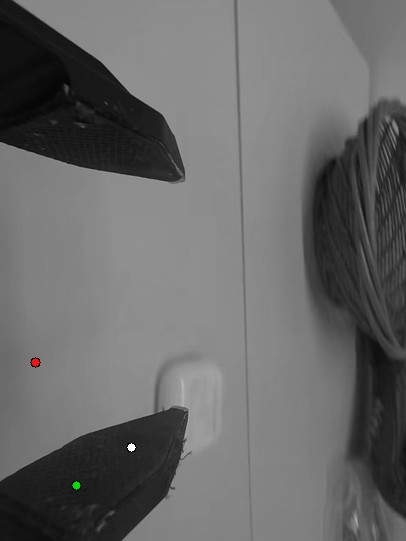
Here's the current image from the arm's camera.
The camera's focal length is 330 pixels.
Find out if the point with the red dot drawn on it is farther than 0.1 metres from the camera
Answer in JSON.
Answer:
{"answer": false}
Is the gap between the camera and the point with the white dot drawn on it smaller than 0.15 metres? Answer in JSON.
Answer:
{"answer": true}
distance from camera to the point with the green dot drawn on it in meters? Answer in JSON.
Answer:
{"answer_m": 0.067}
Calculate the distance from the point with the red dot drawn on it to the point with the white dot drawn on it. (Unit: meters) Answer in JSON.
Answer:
{"answer_m": 0.031}
